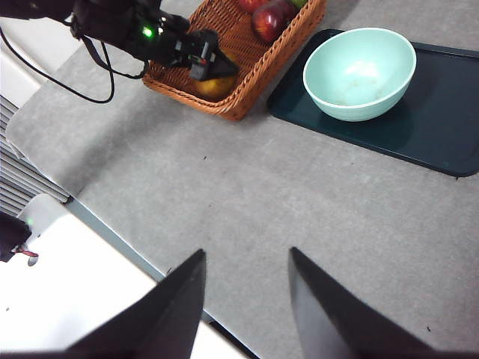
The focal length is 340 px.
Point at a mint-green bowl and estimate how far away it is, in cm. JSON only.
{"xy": [360, 71], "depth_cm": 42.9}
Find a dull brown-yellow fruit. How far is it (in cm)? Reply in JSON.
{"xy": [215, 89], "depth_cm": 48.4}
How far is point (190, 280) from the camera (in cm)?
9.7
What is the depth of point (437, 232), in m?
0.323
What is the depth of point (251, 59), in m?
0.524
